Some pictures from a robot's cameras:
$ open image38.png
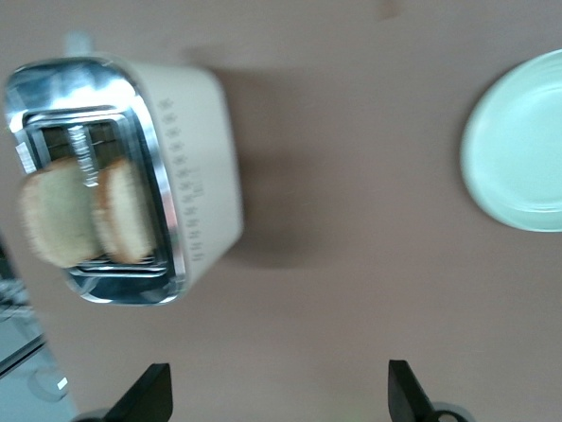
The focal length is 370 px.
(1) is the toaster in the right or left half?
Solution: Left
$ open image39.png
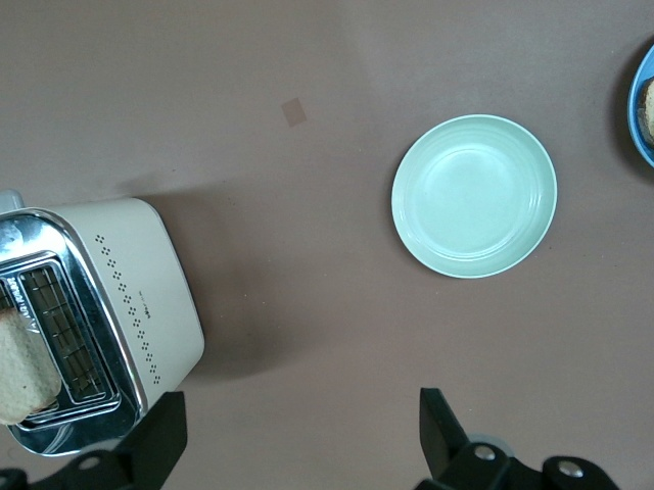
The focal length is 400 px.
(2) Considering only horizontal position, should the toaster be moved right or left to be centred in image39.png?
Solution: Right
